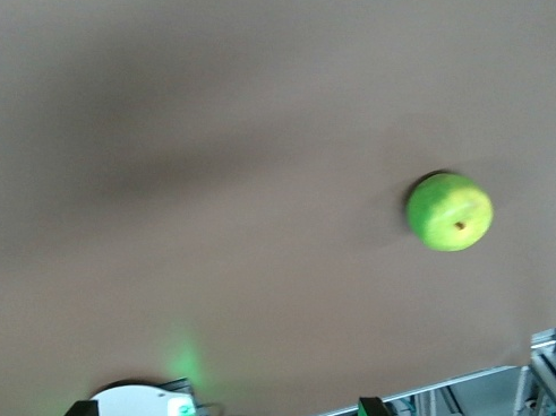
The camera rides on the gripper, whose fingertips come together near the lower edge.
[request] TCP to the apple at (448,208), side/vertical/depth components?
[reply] Right 20.6 centimetres; up 6.6 centimetres; forward 28.5 centimetres
